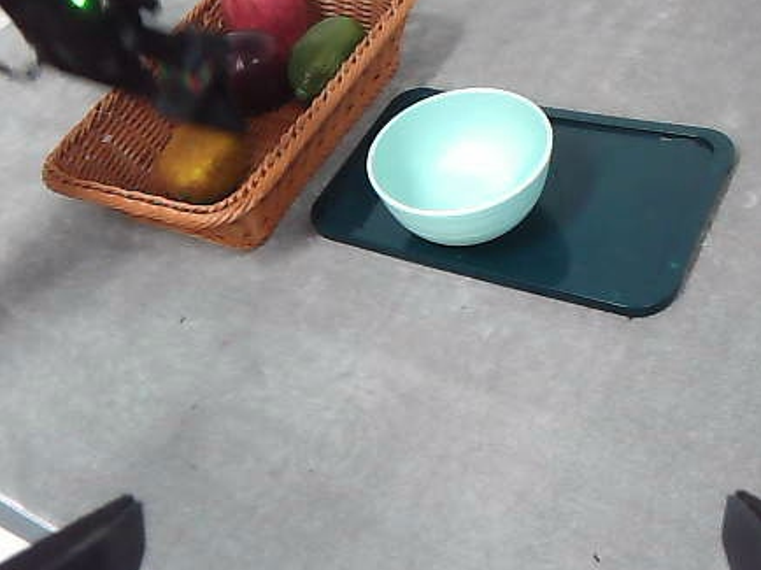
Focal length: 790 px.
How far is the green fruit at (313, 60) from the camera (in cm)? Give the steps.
Actual size ≈ 7.1 cm
Edges: (292, 86), (349, 17)
Size in pixels = √((349 - 292)² + (86 - 17)²) = 89 px
Distance from the camera = focal length · actual size / size in pixels = 790 · 7.1 / 89 = 63.0 cm
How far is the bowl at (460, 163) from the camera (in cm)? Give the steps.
Actual size ≈ 11.6 cm
Edges: (367, 166), (547, 166)
Size in pixels = 547 - 367 = 180 px
Distance from the camera = focal length · actual size / size in pixels = 790 · 11.6 / 180 = 50.9 cm
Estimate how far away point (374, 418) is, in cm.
46.7
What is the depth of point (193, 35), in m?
0.528
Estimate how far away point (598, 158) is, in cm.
55.7
